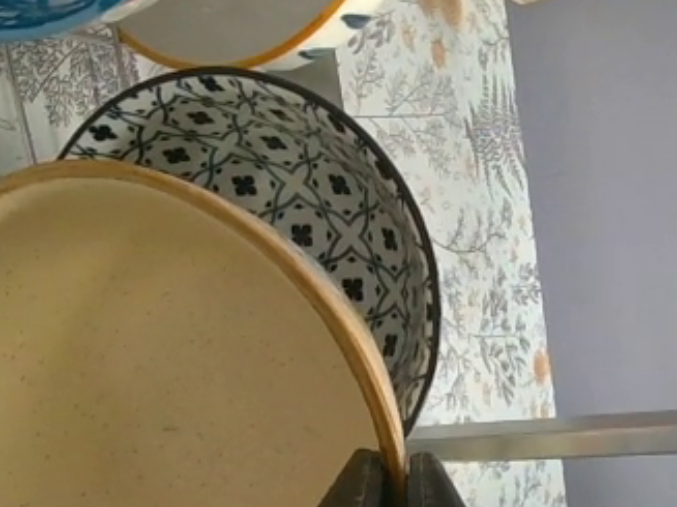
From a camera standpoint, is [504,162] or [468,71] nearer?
[468,71]

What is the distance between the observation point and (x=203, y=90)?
225mm

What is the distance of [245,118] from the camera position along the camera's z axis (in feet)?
0.741

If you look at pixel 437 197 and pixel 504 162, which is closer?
pixel 437 197

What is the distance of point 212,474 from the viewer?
16.1 cm

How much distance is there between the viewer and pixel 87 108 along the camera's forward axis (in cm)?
29.9

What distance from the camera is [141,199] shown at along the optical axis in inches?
5.89

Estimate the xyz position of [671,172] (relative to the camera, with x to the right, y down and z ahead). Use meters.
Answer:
(0.283, -0.069, 0.674)

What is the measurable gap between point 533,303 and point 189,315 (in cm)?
54.6

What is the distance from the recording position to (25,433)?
0.563 feet

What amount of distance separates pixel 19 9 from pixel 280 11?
0.074 meters

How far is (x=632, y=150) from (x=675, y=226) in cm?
7.6

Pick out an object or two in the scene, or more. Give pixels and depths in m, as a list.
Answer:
- tan bowl (116, 402): 0.169 m
- black-patterned bowl (303, 183): 0.223 m

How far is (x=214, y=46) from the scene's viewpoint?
0.824 ft

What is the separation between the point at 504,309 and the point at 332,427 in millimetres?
482

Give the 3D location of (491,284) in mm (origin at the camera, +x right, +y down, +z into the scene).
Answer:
(114, 23, 595)

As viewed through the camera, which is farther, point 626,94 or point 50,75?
point 626,94

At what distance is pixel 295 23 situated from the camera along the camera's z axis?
0.237 metres
